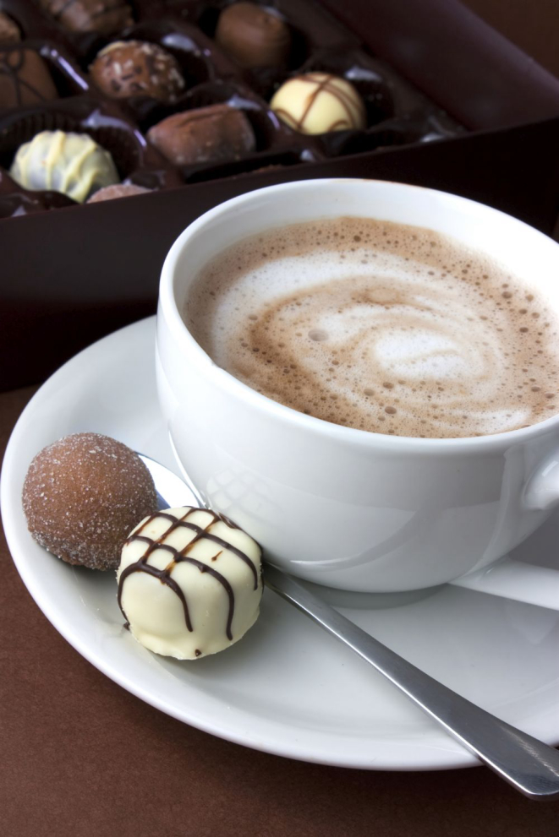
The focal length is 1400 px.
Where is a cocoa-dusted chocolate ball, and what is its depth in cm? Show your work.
Pixel: (86, 499)
Edge pixels: (66, 560), (106, 437)
Size in pixels = sqrt((106 - 66)**2 + (560 - 437)**2) = 129 px
True size ~ 2.7 cm
Depth = focal length * true size / size in pixels = 1400 * 2.7 / 129 = 29.3 cm
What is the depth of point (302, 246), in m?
0.328
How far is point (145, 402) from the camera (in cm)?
33.7
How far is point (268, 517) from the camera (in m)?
0.281
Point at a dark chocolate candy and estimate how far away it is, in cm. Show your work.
Pixel: (204, 135)
Edge pixels: (149, 139), (253, 131)
Size in pixels = sqrt((253 - 149)**2 + (139 - 131)**2) = 104 px
True size ~ 3.1 cm
Depth = focal length * true size / size in pixels = 1400 * 3.1 / 104 = 41.7 cm
